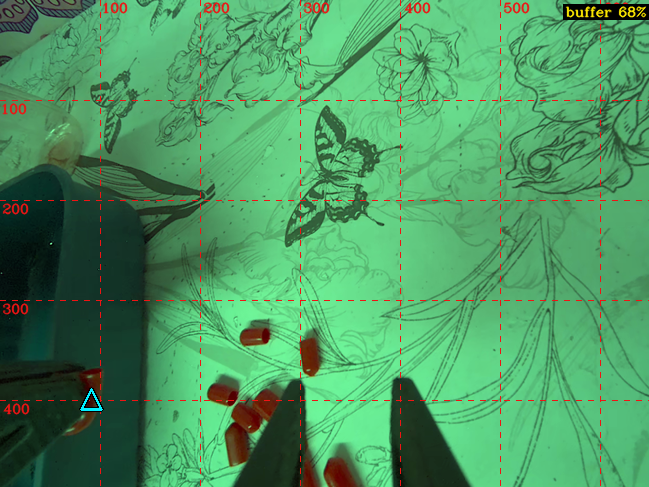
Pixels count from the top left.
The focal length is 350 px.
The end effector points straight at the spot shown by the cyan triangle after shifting 92mm to the left and 28mm down.
